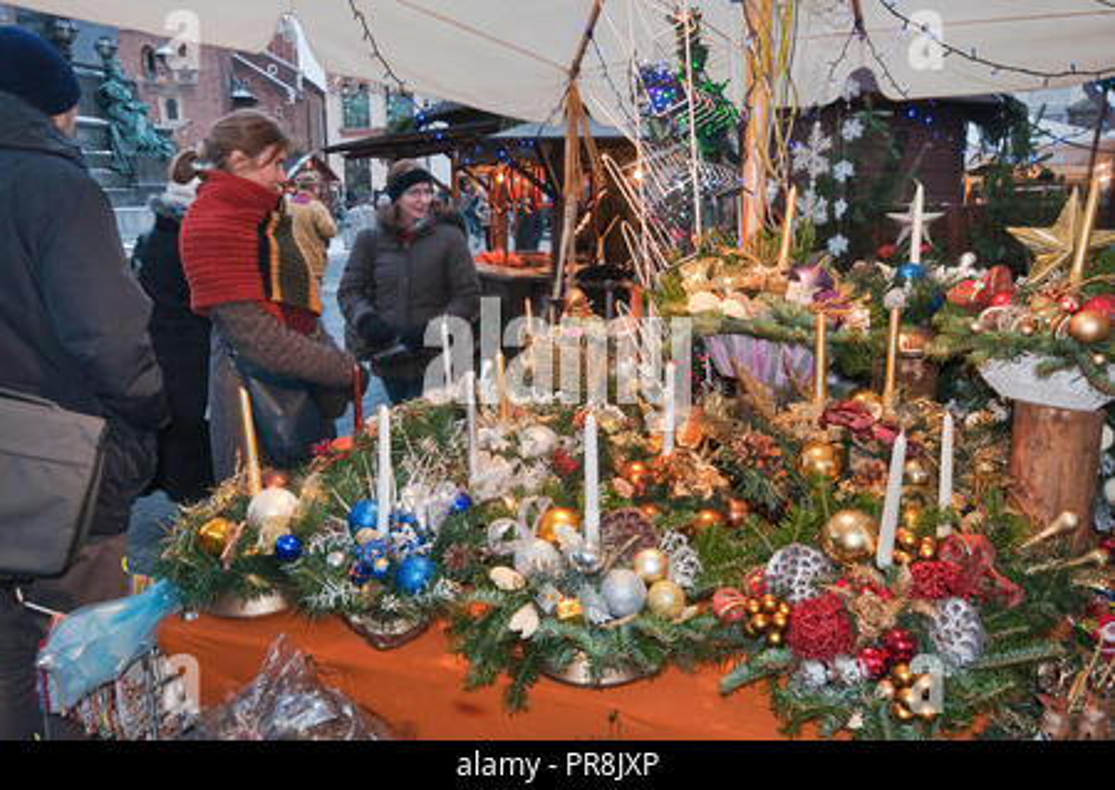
Report the longest visible dimension of the white candle @ column 890, row 503. I need it in meters. Approximately 0.23 metres
dist the white candle @ column 890, row 503 to the blue plastic bag @ column 102, row 640? I need it in meters. Approximately 1.41 metres
Can the hand, opened 0.2 metres, get around the knitted scarf? Reply YES or NO. NO
I'd like the distance from the camera to the knitted scarf. I need it in meters. Approximately 2.84 metres
Straight-line distance, the knitted scarf @ column 246, row 253 to the red bauble @ column 821, row 630? I need it in meters. Approximately 1.83 metres
Could you estimate how far the white candle @ column 890, row 503 is from the camera? I need it in meters. Approximately 1.80 metres
Depth estimate for the silver bauble @ column 957, row 632, please. I need it in meters. Approximately 1.73 metres
